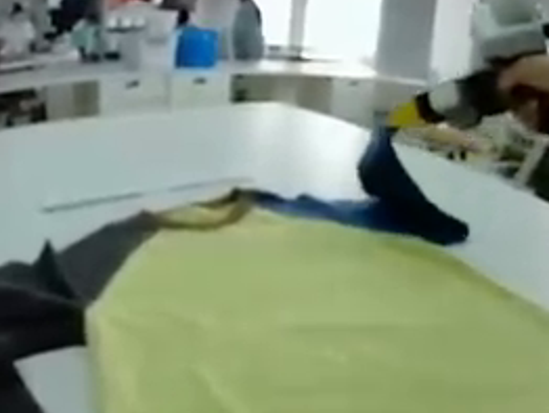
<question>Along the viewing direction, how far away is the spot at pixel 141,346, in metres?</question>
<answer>0.276 metres</answer>
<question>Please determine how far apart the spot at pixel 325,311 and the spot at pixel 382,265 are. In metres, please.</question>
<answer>0.096 metres</answer>
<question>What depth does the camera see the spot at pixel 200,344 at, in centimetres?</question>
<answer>28.5 centimetres</answer>
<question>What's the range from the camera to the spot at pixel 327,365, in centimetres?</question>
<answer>27.3 centimetres</answer>
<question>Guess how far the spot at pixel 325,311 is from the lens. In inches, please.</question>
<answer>13.0 inches</answer>
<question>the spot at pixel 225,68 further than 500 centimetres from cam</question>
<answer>no</answer>
